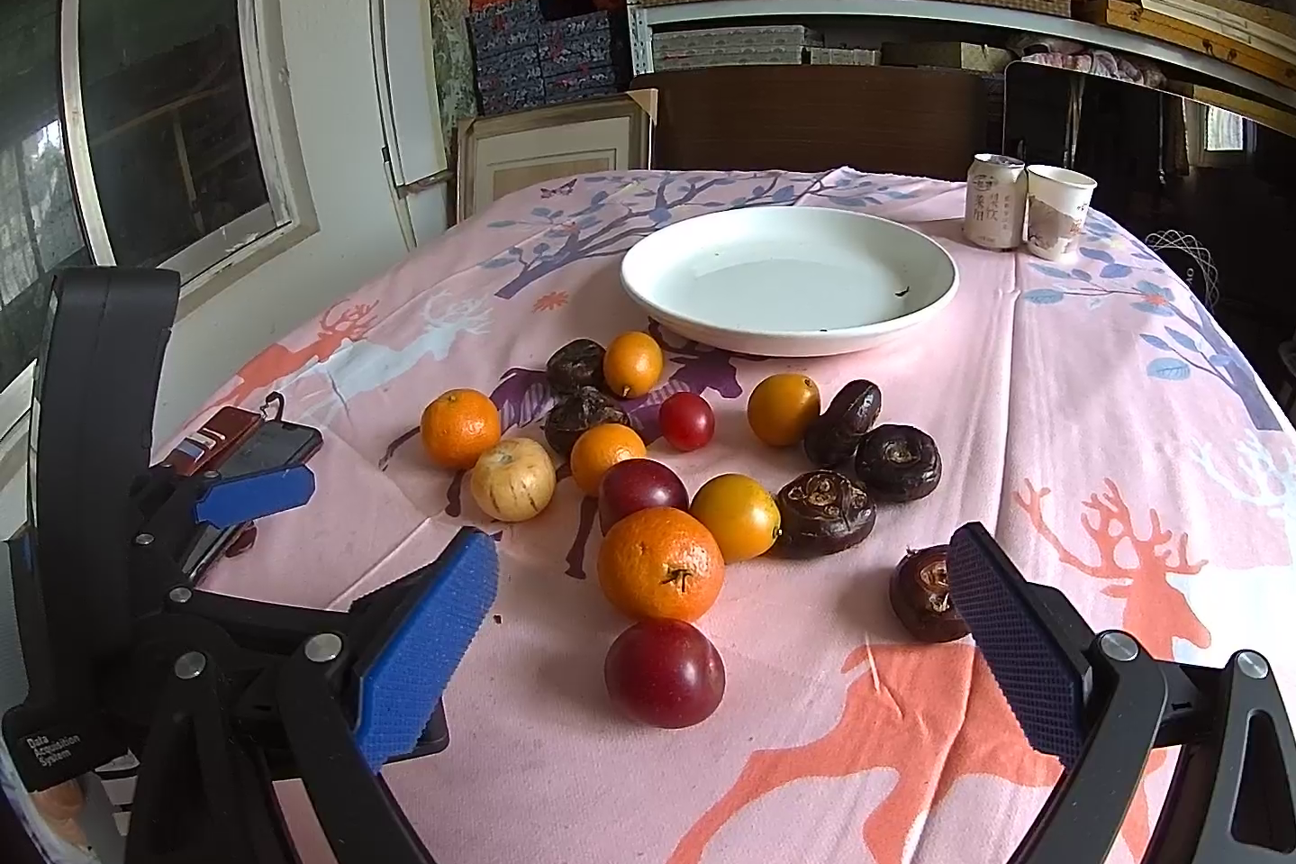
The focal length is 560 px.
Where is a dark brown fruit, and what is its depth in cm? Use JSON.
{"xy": [898, 460], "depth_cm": 24.3}
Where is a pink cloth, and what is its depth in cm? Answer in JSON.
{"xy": [863, 777], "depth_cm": 13.8}
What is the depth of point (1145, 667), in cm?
5.5
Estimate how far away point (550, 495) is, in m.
0.248
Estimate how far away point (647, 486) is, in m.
0.218
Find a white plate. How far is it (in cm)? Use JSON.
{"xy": [773, 282], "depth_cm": 44.5}
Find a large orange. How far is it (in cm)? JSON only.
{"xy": [657, 567], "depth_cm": 17.7}
